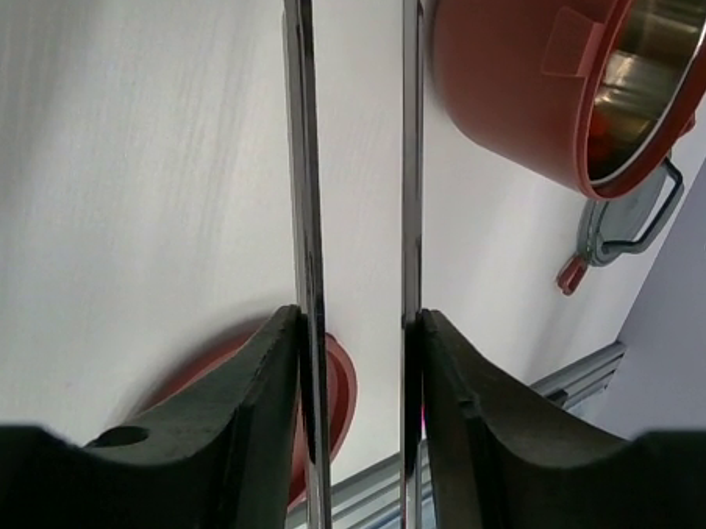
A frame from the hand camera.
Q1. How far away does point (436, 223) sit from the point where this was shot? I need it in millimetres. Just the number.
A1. 386

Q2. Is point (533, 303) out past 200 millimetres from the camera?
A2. Yep

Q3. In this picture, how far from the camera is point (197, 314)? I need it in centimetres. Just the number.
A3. 28.2

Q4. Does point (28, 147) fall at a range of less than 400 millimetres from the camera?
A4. Yep

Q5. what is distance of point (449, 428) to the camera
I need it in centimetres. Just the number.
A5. 7.5

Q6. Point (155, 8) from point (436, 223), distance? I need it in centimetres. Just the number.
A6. 22.8

